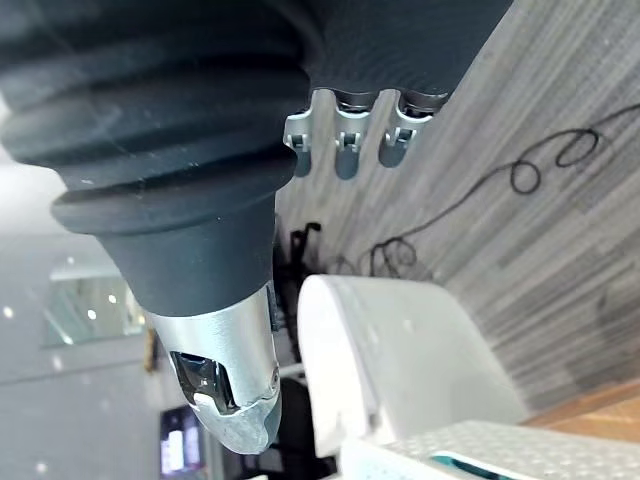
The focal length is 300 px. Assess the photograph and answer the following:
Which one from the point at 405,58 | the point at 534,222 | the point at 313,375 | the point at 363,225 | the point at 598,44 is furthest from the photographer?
the point at 363,225

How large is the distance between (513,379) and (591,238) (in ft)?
1.276

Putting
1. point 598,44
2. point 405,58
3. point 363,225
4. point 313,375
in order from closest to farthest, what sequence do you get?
point 405,58, point 598,44, point 313,375, point 363,225

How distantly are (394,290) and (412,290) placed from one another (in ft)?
0.213

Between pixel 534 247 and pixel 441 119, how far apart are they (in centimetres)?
44.9

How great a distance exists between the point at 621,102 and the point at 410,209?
59.0 centimetres

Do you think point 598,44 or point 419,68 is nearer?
point 419,68

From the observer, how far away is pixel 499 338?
30.76 inches

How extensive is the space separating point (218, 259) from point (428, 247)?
100.9 centimetres

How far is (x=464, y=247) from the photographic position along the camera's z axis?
85.6 centimetres

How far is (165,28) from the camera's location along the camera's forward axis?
37 mm

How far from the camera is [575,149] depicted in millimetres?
588

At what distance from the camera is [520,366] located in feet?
2.410

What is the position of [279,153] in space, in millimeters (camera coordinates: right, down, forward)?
(-6, -19, 60)

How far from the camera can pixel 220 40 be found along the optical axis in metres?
0.041

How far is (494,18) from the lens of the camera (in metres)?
0.073

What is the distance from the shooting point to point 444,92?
0.320 feet

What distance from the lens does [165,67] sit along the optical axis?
3.8 cm

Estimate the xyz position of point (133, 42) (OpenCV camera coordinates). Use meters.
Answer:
(-0.021, -0.024, 0.035)

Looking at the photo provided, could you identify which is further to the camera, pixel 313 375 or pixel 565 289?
pixel 313 375

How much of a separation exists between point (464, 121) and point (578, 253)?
1.416 ft

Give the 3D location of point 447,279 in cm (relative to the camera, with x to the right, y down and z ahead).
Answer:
(41.4, 8.9, 92.5)
